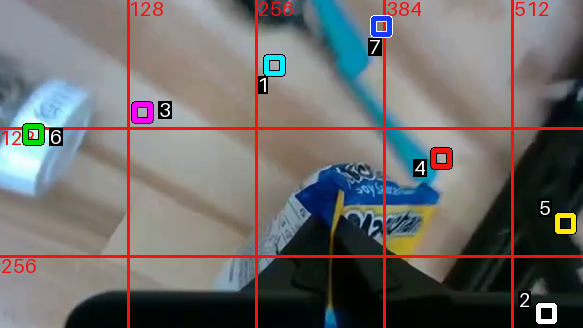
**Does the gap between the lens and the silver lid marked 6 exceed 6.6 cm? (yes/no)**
yes

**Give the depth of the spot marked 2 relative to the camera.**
I'd say 3.5 cm.

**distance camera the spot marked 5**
About 22.6 cm.

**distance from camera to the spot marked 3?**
It's about 15.7 cm away.

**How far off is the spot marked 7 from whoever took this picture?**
Its depth is about 19.2 cm.

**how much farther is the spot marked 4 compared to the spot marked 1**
I'd say 5.6 cm.

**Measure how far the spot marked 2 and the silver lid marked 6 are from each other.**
I get 13.8 cm.

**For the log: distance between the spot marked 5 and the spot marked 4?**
I get 10.0 cm.

